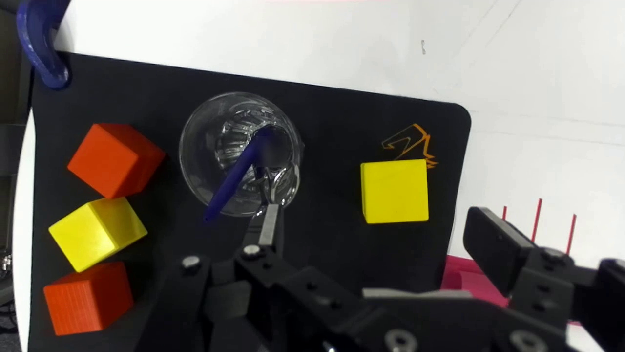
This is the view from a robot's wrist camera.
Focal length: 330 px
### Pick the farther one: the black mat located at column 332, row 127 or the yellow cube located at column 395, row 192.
the black mat

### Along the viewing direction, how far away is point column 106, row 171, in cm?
29.2 cm

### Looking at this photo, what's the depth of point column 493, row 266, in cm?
13.6 cm

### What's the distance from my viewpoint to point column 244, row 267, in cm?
10.7 cm

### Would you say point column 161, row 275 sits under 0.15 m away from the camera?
no

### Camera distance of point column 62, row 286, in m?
0.311 m

